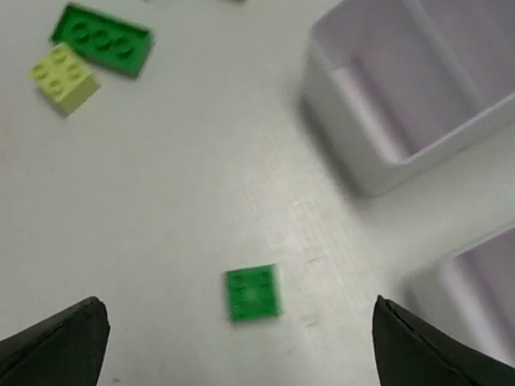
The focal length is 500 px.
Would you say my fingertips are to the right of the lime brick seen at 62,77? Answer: Yes.
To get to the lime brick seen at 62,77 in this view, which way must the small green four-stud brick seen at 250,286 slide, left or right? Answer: left
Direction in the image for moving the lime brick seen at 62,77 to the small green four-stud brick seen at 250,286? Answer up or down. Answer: down
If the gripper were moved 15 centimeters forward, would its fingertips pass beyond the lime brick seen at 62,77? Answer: No.
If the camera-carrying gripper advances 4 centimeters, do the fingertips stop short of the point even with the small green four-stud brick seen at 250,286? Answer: Yes.
